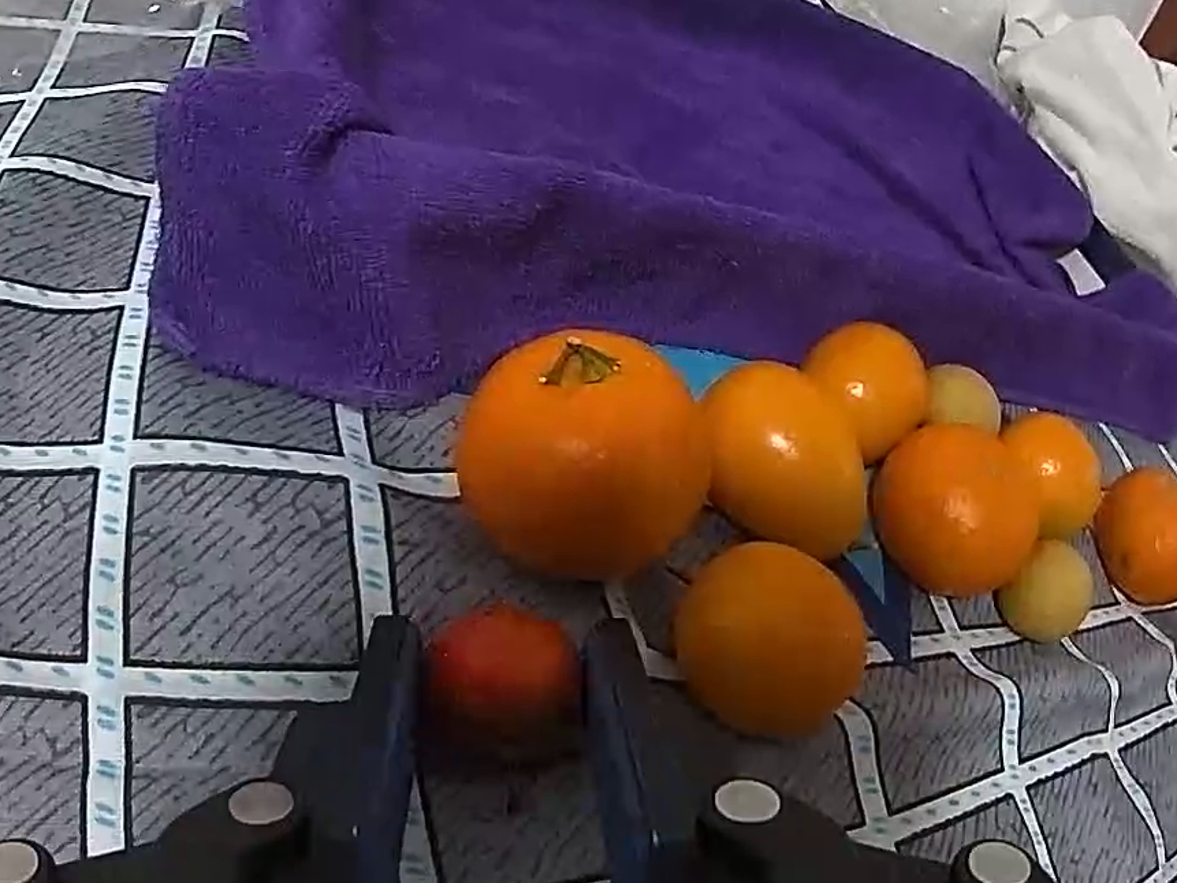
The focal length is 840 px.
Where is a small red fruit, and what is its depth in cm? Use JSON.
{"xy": [501, 686], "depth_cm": 10.9}
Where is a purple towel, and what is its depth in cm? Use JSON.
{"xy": [326, 181], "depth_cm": 13.9}
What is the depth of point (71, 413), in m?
0.13
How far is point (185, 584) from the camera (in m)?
0.12
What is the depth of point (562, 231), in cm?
15.9
